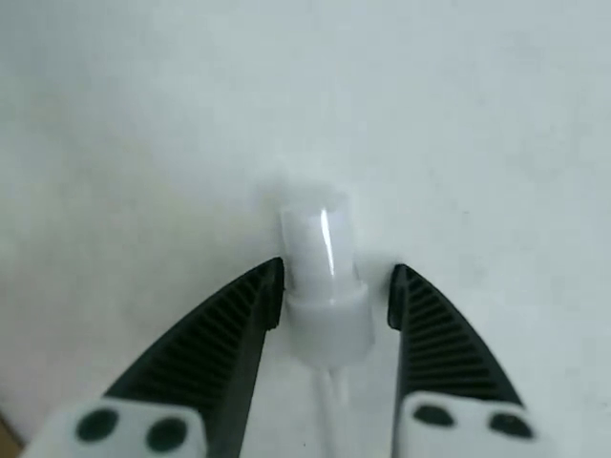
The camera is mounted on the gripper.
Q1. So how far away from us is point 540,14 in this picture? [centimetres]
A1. 10.3 cm

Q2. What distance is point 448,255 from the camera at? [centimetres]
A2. 11.9 cm

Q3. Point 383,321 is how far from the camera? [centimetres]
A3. 12.8 cm

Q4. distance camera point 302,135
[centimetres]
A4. 11.3 cm

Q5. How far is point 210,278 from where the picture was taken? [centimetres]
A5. 12.6 cm

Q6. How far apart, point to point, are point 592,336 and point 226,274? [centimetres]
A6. 10.7 cm

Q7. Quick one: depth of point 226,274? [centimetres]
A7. 12.5 cm

